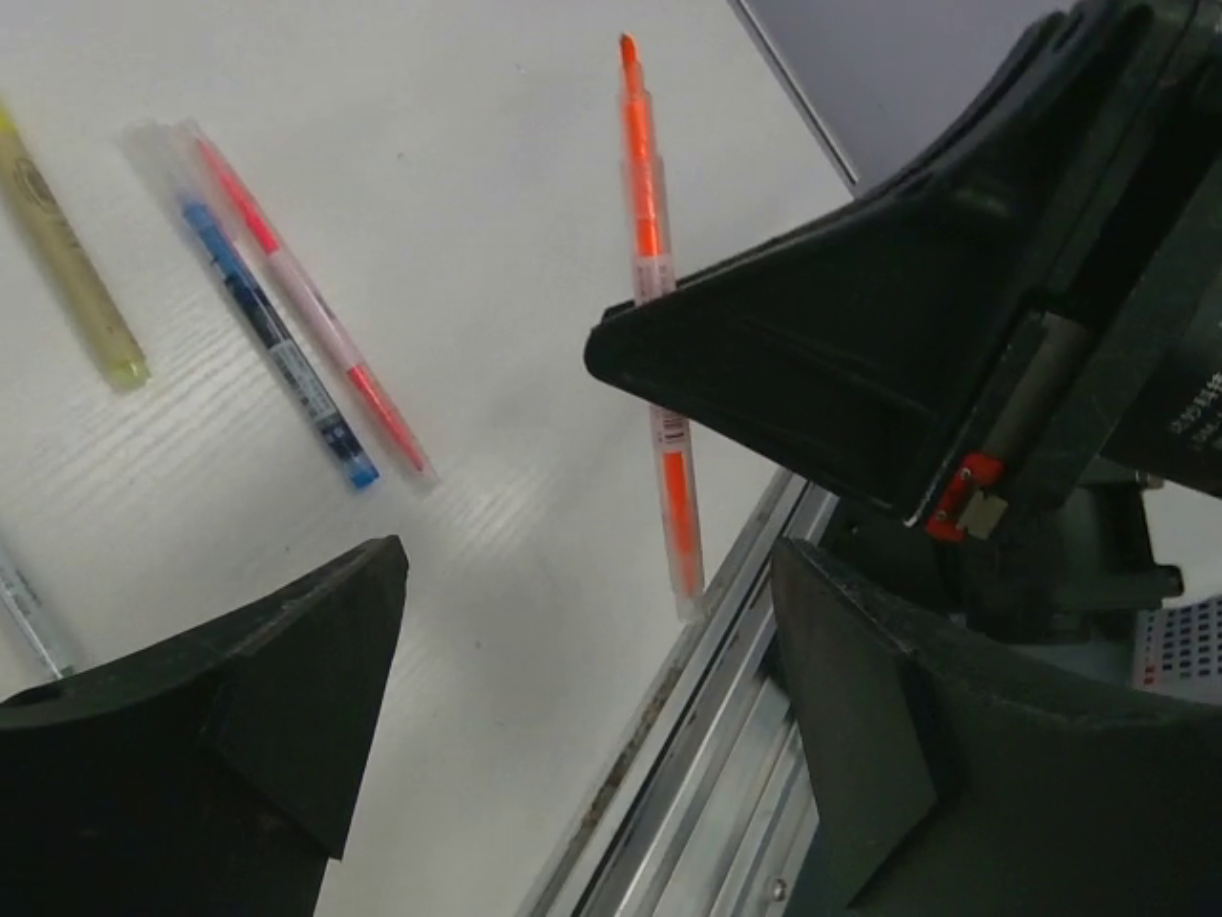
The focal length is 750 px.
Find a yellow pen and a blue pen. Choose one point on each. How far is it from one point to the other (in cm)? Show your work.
Yellow pen: at (100, 319), depth ≈ 22.8 cm
Blue pen: at (159, 151), depth ≈ 25.2 cm
Difference in the image plane ≈ 6.2 cm
Depth difference = 25.2 - 22.8 = 2.4 cm
Straight-line distance = √(difference in the image plane² + depth difference²) = √(6.2² + 2.4²) = 6.6 cm
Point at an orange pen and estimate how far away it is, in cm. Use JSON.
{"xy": [680, 501], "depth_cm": 19.0}
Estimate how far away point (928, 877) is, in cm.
7.8
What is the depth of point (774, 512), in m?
0.410
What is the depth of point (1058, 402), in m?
0.136
